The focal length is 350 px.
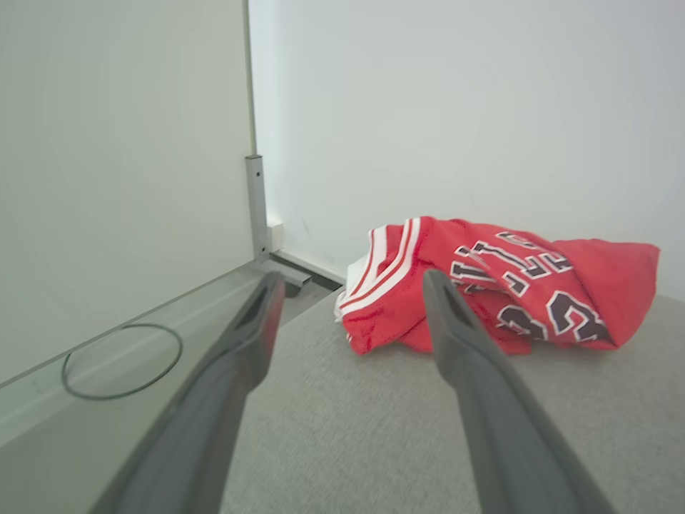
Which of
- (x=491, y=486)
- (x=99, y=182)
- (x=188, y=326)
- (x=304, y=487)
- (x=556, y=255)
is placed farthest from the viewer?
(x=188, y=326)

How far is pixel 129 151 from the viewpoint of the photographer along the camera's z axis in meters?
0.68

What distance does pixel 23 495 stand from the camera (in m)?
0.51

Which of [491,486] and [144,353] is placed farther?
[144,353]

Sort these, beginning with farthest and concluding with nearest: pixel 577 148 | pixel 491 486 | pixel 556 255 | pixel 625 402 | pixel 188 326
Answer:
1. pixel 188 326
2. pixel 577 148
3. pixel 556 255
4. pixel 625 402
5. pixel 491 486

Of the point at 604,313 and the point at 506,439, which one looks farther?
the point at 604,313

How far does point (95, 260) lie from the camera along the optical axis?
675 mm

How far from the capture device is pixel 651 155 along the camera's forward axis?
1.688 ft

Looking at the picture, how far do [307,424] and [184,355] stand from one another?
27.25 inches

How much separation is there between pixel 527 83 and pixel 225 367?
0.70m

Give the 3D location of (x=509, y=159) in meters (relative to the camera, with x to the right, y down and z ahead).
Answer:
(0.315, -0.184, 0.641)

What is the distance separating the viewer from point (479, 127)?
2.159ft

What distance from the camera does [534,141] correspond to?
609 millimetres

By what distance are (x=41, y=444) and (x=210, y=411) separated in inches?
32.23

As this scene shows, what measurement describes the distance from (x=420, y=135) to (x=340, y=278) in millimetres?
443

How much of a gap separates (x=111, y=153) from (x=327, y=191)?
0.48 m

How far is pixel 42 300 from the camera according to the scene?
61.5 centimetres

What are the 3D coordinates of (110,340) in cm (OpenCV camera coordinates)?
(-55.8, 20.1, 80.5)

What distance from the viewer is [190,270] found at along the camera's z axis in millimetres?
863

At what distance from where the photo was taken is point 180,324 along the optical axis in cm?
92.3

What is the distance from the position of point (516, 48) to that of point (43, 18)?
76.7 cm

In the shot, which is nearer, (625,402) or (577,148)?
(625,402)

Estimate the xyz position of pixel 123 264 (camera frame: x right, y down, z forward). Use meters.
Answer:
(-0.465, 0.016, 0.722)
